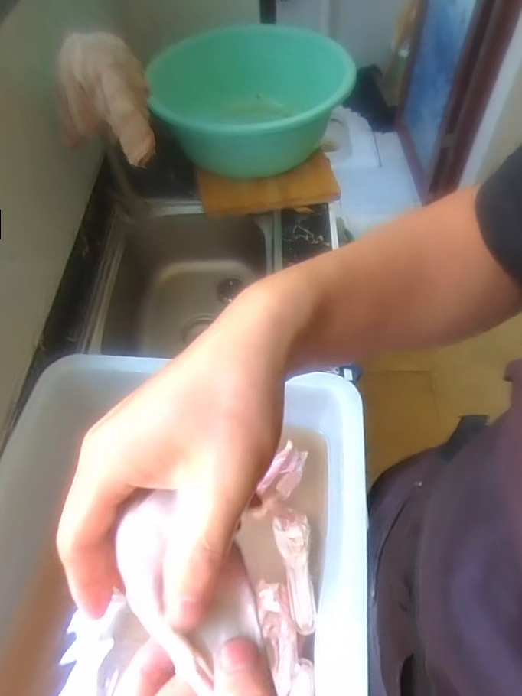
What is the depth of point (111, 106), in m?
0.59
